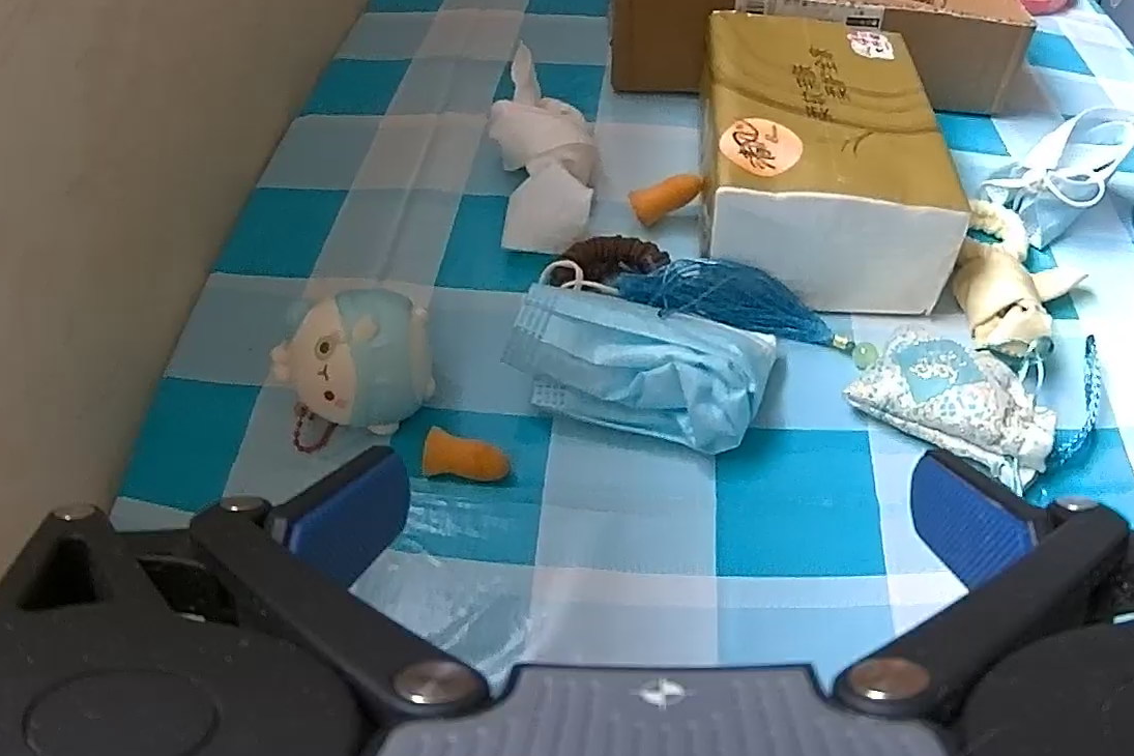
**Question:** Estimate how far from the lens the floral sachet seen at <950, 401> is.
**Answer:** Roughly 250mm from the viewpoint.

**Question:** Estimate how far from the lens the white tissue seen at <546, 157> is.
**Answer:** Roughly 320mm from the viewpoint.

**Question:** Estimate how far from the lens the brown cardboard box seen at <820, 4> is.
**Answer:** Roughly 355mm from the viewpoint.

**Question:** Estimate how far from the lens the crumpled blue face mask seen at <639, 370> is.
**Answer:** Roughly 244mm from the viewpoint.

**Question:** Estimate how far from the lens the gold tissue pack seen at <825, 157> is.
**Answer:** Roughly 271mm from the viewpoint.

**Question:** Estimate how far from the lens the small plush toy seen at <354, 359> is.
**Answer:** Roughly 226mm from the viewpoint.

